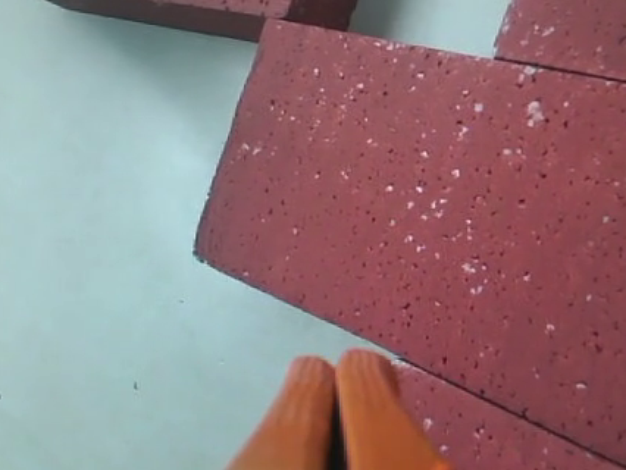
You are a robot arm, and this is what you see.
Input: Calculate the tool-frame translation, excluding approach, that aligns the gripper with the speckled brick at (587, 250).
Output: right by 8.4 centimetres, down by 2.4 centimetres
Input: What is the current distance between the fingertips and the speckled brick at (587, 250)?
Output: 14.9 centimetres
